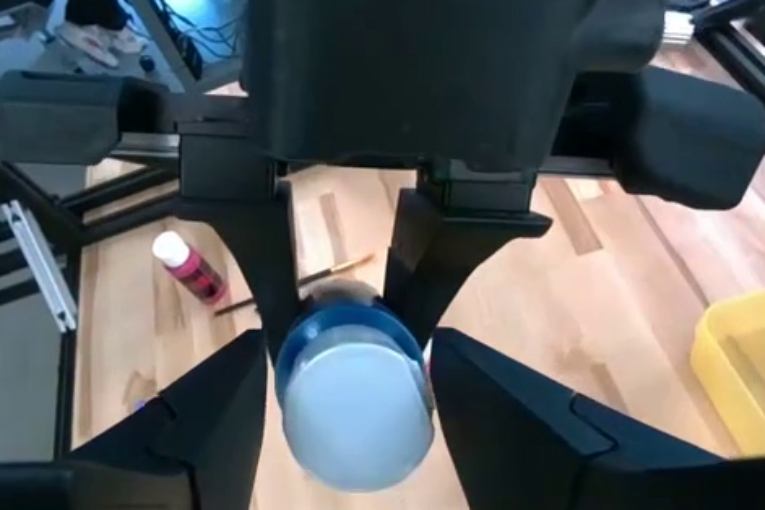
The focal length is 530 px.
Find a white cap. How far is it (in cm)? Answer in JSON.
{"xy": [354, 408], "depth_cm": 9.4}
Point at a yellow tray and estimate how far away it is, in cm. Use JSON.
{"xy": [762, 348], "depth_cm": 39.3}
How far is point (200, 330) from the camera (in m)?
0.544
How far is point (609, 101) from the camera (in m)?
0.129
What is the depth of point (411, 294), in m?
0.151
